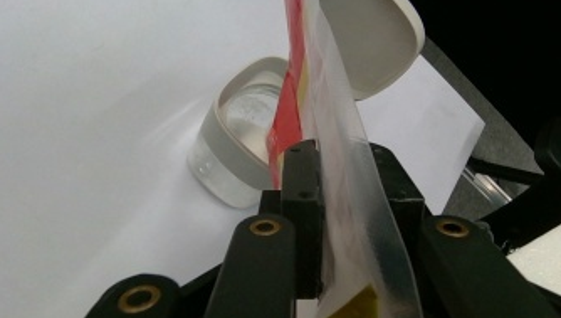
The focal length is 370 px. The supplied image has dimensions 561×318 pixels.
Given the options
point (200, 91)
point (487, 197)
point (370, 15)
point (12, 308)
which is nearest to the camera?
point (370, 15)

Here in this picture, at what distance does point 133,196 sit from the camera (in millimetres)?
282

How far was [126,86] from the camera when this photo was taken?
307 mm

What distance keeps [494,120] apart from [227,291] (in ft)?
5.233

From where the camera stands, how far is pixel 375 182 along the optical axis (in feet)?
0.270

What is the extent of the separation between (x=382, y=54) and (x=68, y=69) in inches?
9.46

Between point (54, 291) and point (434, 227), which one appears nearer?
point (434, 227)

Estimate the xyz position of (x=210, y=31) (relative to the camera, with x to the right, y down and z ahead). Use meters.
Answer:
(-0.066, -0.122, 0.356)

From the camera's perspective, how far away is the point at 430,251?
0.068 metres

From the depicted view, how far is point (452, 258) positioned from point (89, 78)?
309 millimetres

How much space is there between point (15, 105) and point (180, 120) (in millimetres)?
115

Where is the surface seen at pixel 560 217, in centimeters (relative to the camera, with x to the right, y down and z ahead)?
(33.4, 7.0, 41.4)

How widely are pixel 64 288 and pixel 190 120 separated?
154mm

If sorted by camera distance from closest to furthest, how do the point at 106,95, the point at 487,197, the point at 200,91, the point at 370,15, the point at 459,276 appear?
1. the point at 459,276
2. the point at 370,15
3. the point at 106,95
4. the point at 200,91
5. the point at 487,197

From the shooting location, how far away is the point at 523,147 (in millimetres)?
1412

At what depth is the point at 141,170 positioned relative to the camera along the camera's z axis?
29.0cm

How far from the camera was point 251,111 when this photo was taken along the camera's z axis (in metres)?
0.313

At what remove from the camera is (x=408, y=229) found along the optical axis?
0.083 m

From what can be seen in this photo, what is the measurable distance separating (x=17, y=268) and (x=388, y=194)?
0.258m

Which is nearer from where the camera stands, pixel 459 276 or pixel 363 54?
pixel 459 276

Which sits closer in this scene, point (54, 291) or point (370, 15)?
point (370, 15)

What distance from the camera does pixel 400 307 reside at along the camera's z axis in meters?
0.067

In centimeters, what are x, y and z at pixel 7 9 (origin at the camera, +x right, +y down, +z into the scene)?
(-21.0, -11.5, 29.4)
